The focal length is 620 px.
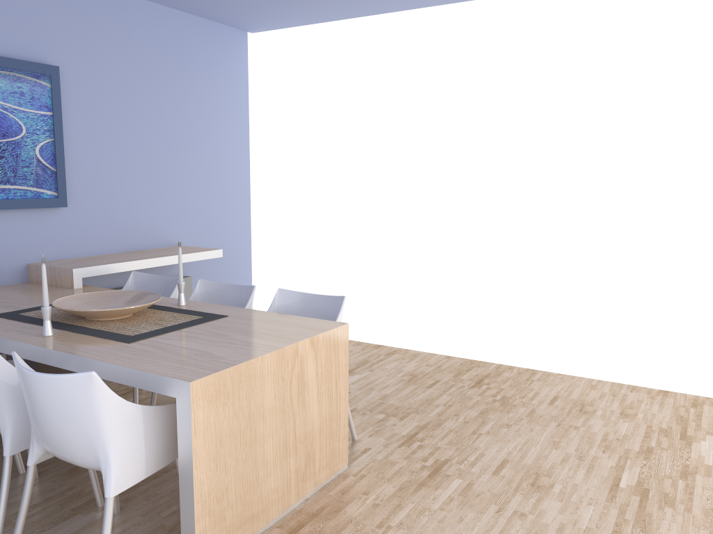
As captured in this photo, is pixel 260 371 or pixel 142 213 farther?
pixel 142 213

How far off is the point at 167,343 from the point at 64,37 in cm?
264

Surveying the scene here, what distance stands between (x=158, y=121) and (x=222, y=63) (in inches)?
35.8

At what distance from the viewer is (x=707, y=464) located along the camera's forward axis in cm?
305

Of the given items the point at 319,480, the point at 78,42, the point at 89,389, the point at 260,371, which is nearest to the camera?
the point at 89,389

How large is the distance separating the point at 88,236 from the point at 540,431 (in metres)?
3.23

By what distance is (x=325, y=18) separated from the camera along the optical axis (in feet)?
16.6

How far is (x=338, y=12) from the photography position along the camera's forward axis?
4.88 m

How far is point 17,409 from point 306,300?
149 cm

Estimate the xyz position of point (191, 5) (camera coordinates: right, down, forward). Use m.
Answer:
(-1.26, -2.00, 4.71)

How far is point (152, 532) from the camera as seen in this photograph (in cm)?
244

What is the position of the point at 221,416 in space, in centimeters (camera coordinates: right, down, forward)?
(-48, 53, 218)

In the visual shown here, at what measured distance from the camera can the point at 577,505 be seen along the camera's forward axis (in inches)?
105

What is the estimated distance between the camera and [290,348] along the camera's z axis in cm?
251

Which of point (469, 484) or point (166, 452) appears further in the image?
point (469, 484)

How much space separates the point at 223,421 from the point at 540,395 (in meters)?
2.48

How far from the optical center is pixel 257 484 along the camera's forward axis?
7.84 feet

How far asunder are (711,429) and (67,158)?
4.32m

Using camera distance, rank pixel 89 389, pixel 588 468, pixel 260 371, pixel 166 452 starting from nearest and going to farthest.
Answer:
1. pixel 89 389
2. pixel 166 452
3. pixel 260 371
4. pixel 588 468

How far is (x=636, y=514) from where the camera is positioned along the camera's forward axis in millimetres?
2585

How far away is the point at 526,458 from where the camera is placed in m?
3.10

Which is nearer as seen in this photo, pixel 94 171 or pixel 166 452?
pixel 166 452

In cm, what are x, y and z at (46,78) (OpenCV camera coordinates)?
(-196, -119, 390)
